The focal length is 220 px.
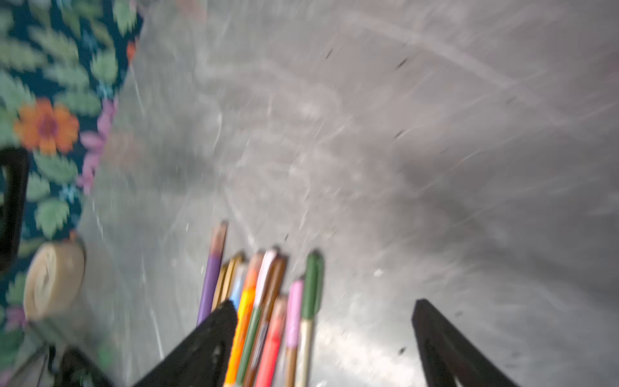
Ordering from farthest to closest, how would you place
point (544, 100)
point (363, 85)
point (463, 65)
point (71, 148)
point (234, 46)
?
point (71, 148) > point (234, 46) > point (363, 85) > point (463, 65) > point (544, 100)

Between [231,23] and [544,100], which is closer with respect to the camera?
[544,100]

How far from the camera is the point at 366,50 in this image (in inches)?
10.29

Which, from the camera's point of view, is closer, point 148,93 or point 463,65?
point 463,65

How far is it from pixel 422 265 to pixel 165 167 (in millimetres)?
428

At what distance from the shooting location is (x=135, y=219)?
392 millimetres

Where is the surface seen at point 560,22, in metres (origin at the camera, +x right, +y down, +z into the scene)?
(0.203, -0.132, 0.186)

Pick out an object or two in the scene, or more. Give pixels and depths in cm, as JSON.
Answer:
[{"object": "short stubby plastic pen caps", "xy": [313, 284], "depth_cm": 22.6}]

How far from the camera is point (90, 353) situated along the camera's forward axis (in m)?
0.365

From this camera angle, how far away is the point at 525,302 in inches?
6.31

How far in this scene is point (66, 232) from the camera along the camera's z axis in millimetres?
519

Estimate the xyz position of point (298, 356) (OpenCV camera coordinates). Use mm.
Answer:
(-26, 162, 221)

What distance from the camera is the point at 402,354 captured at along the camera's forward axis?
0.608 ft

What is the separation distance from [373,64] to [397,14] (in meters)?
0.062

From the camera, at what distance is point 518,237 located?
169 millimetres

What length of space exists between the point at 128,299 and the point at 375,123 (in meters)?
0.458

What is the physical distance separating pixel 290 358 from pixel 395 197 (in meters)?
0.185

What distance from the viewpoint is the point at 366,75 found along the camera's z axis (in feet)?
0.835
